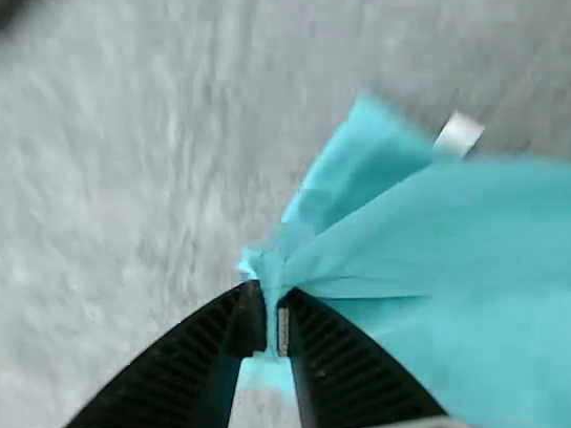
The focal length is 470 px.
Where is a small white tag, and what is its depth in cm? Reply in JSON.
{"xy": [458, 135], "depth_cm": 18.3}
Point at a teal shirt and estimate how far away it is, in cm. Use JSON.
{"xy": [466, 254], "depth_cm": 16.2}
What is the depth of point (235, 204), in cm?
20.1
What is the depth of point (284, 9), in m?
0.175
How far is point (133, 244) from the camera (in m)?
0.210
